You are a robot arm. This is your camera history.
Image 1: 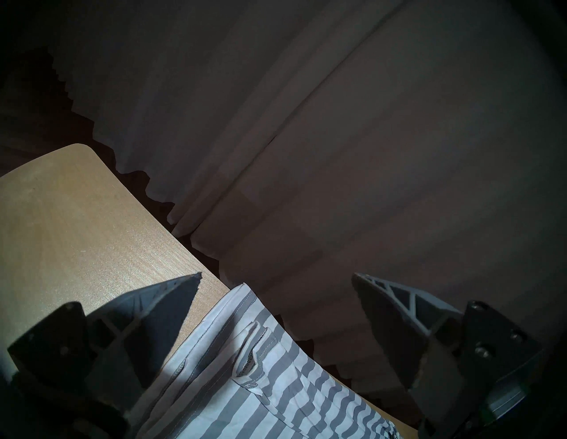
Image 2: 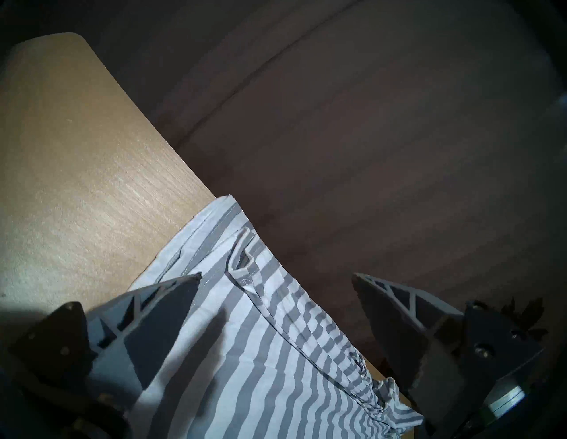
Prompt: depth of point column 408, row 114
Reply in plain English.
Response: Around 618 millimetres.

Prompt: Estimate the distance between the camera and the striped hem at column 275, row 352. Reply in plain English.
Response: 219 millimetres, roughly.

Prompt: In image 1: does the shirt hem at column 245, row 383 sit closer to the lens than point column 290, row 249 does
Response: Yes.

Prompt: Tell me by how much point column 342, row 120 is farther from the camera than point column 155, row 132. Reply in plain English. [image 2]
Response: About 443 millimetres.

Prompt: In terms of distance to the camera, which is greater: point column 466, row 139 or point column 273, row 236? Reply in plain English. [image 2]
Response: Farther: point column 273, row 236

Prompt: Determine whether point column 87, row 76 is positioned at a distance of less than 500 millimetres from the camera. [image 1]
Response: No.

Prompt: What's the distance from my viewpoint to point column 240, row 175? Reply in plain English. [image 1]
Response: Somewhere near 816 millimetres.

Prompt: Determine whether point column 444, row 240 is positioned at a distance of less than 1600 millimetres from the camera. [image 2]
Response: Yes.

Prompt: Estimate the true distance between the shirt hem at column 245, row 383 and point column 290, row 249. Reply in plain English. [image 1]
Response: It's about 700 millimetres.

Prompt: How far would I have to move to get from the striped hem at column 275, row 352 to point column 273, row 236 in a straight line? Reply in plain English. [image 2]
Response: Roughly 724 millimetres.

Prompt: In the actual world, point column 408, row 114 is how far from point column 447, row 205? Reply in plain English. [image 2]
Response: About 382 millimetres, straight-line.

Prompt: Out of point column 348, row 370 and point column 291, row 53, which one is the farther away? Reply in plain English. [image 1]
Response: It's point column 348, row 370.

